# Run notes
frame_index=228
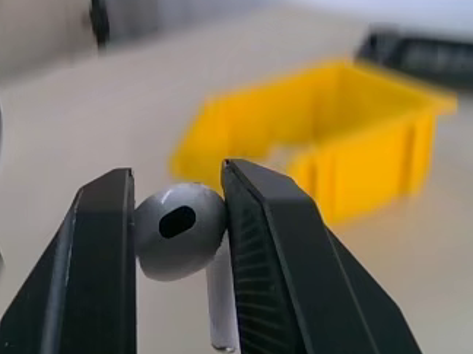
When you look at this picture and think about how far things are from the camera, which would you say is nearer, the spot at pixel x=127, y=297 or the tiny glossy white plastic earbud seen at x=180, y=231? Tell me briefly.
The spot at pixel x=127, y=297, it seems.

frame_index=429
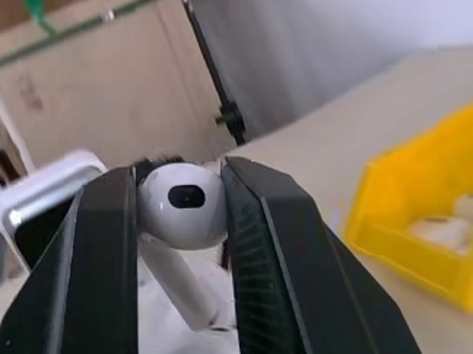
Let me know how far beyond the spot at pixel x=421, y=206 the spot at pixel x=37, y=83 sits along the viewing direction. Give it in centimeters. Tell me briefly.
Something like 62.2 centimeters.

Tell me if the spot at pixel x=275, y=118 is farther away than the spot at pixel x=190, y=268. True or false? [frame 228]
True

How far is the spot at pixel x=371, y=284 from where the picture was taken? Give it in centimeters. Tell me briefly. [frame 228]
7.0 centimeters, roughly.

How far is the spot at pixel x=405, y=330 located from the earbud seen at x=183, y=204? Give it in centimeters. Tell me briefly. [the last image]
Just about 4.6 centimeters.

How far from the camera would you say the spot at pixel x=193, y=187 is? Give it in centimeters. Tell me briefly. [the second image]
Looks like 10.4 centimeters.

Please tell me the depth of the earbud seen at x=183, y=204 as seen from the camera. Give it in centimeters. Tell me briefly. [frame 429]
The camera is 10.3 centimeters from the earbud seen at x=183, y=204.

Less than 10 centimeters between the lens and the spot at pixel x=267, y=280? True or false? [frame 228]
True

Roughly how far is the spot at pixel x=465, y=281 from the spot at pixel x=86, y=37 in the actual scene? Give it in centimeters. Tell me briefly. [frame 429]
My estimate is 92.0 centimeters.

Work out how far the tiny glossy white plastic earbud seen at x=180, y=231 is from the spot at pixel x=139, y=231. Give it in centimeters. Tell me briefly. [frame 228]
Around 0.7 centimeters, point to point.

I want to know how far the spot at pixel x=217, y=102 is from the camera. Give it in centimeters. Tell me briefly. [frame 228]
About 45.2 centimeters from the camera.

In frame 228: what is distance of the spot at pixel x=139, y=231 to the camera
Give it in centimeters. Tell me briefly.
Its depth is about 9.2 centimeters.

